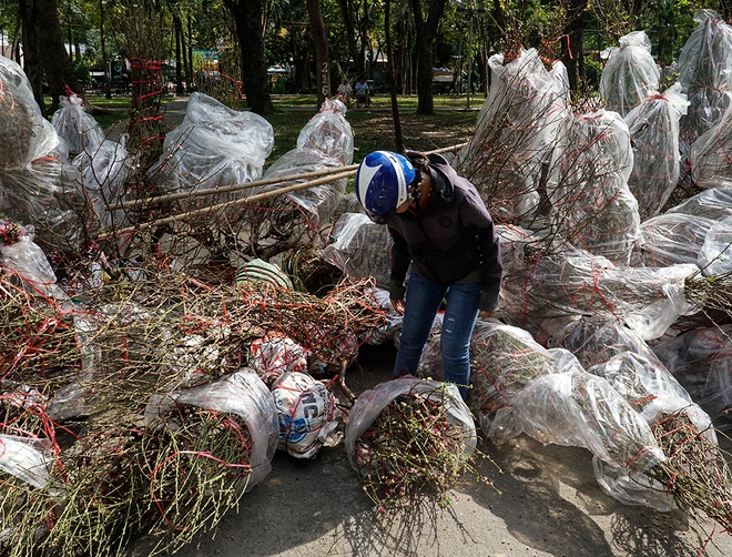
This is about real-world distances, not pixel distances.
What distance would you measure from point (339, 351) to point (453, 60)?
42.1m

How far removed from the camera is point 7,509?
7.23 ft

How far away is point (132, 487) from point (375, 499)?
92cm

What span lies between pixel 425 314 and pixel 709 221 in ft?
5.98

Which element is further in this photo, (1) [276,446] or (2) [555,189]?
(2) [555,189]

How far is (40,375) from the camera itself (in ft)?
8.97

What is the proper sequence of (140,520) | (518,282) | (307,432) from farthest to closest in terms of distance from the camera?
1. (518,282)
2. (307,432)
3. (140,520)

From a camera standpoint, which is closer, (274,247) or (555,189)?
(555,189)

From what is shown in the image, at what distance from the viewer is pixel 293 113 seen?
1573cm

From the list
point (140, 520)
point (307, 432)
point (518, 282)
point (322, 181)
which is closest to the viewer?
point (140, 520)

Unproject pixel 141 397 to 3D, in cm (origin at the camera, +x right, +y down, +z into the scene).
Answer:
(-91, 48, 245)

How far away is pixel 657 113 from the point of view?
3953mm

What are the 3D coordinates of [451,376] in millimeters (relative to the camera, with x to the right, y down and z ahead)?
(411, 469, 2896)

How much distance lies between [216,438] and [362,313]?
1232mm

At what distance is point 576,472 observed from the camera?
2787 mm

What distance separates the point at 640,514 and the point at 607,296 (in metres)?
1.07

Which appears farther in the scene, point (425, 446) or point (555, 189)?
point (555, 189)

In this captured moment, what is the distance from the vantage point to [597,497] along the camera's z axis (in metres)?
2.62

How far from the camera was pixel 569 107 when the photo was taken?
372 centimetres

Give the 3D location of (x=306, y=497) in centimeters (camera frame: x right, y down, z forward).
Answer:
(-25, 92, 254)

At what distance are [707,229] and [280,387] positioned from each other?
2.53 m

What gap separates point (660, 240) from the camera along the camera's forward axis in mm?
3527

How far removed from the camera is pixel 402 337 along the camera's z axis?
3.01m
